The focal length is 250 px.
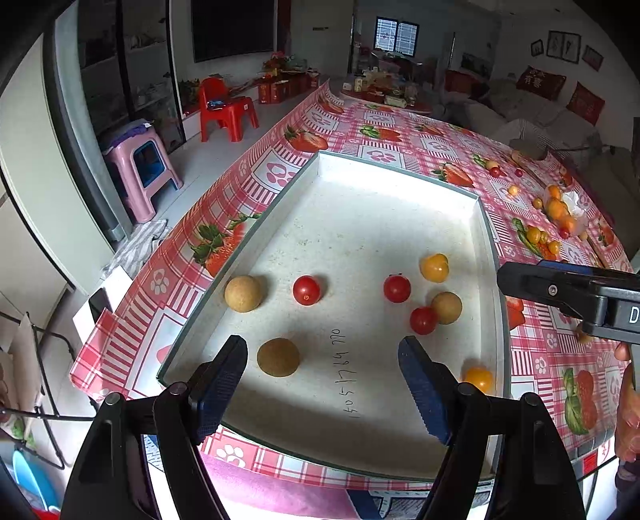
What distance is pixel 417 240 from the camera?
0.764ft

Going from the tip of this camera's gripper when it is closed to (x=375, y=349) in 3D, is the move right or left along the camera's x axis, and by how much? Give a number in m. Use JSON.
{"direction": "right", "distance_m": 0.037}

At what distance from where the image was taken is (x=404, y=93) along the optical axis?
1.48 meters

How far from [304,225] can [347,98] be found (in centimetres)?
179.3

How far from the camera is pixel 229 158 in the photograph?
1.45m

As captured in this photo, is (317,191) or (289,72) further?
(289,72)

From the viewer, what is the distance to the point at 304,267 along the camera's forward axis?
0.667ft

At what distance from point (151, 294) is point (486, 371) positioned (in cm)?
23.9

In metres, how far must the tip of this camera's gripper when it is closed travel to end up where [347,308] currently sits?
0.05

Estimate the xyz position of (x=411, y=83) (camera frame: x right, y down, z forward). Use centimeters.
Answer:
(74.3, -158.7, 150.3)

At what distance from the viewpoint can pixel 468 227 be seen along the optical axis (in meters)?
0.26

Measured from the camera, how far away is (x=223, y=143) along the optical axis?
1606 millimetres

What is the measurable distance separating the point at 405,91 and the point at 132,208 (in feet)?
6.72

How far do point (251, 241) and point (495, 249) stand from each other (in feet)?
0.72

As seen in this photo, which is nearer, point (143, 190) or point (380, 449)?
point (380, 449)

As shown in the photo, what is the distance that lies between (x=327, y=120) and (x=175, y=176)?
45.48 inches

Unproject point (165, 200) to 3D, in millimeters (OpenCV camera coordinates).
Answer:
(-883, -412, 1147)

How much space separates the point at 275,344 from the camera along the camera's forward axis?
14.1 centimetres

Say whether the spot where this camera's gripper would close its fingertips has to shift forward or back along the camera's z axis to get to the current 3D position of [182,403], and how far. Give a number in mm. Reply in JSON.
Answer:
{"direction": "back", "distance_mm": 67}

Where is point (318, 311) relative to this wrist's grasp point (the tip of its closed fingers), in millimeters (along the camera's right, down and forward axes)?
(-3, -8, 48)

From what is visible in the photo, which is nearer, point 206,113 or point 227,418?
point 227,418

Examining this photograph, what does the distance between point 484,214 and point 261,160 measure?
267 mm

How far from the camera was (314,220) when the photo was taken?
241 mm

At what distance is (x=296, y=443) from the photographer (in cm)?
12.1

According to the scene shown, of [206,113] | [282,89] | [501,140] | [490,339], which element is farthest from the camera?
[282,89]

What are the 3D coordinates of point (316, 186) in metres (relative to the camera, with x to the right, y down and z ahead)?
(-0.007, -0.104, 0.282)

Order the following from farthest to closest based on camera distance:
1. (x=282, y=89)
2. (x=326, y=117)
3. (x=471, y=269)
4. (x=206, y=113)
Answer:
(x=282, y=89) → (x=206, y=113) → (x=326, y=117) → (x=471, y=269)
